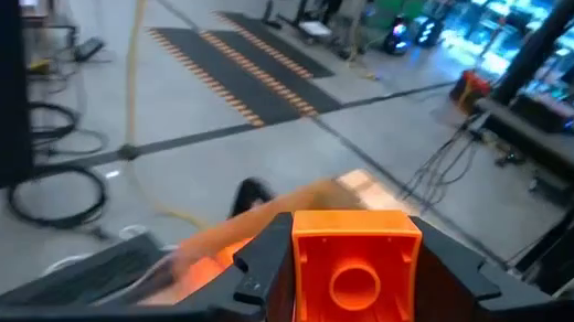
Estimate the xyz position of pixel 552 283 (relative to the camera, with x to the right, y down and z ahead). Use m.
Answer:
(0.637, 0.295, 0.790)

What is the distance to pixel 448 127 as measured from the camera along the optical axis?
3.241 metres

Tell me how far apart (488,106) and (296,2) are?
12.066 ft

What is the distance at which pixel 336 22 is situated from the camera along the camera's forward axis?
393.9 centimetres

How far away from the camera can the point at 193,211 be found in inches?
62.39

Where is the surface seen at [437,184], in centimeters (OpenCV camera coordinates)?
(104.0, 16.4, 238.2)

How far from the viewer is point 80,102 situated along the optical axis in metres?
1.963

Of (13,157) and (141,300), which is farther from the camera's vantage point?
(13,157)

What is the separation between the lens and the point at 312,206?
1.668 feet

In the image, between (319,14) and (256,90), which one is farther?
(319,14)

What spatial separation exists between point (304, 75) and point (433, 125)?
1.248m

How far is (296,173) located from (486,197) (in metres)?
1.462

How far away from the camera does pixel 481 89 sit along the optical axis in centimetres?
351.5

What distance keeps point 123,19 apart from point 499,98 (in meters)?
2.888

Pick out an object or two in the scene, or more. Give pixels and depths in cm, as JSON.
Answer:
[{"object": "orange-red block", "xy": [354, 282], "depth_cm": 8.5}]

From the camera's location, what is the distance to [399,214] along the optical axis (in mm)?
95

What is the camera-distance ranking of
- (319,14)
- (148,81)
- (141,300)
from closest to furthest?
1. (141,300)
2. (148,81)
3. (319,14)

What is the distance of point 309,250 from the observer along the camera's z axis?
0.084m
